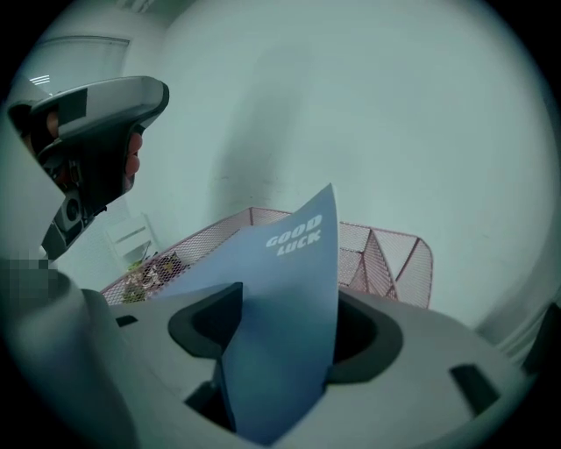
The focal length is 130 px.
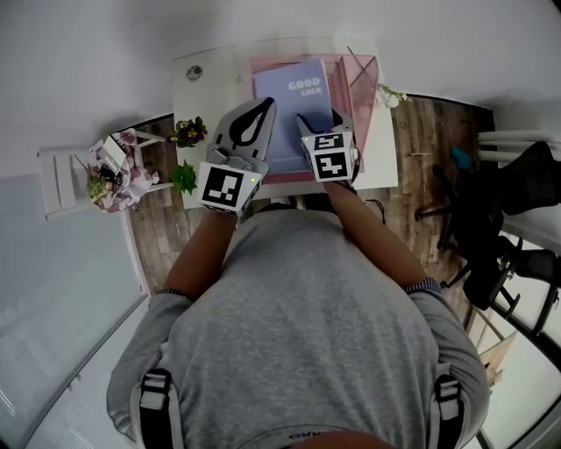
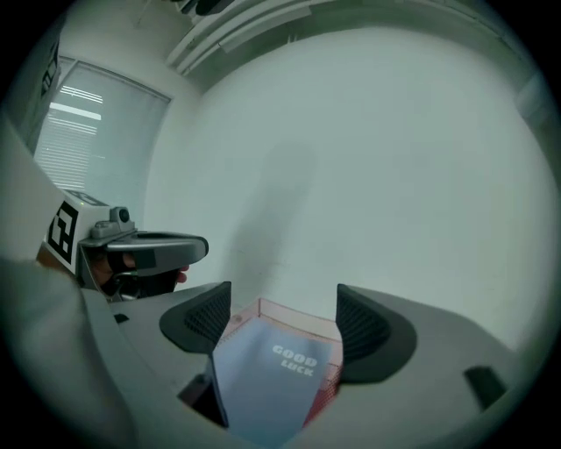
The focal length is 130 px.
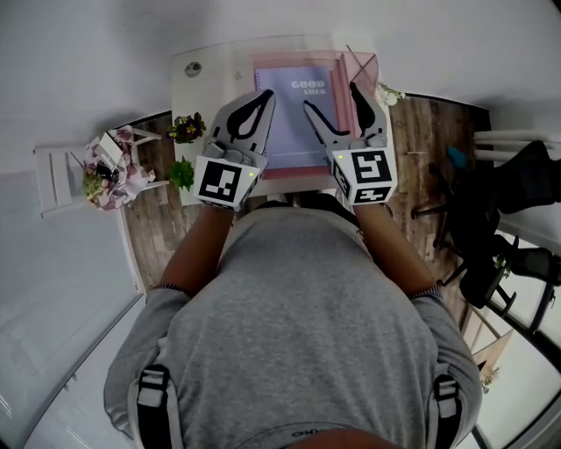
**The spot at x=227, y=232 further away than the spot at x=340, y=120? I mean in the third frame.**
yes

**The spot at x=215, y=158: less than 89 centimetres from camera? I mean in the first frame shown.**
yes

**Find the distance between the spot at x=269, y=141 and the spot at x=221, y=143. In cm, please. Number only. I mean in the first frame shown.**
18.5

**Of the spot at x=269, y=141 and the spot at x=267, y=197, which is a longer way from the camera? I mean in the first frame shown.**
spot at x=267, y=197

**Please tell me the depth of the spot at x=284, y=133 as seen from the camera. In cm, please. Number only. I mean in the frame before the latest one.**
45.2

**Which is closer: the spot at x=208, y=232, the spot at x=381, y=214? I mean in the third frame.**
spot at x=381, y=214

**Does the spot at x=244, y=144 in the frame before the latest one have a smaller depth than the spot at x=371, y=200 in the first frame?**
no

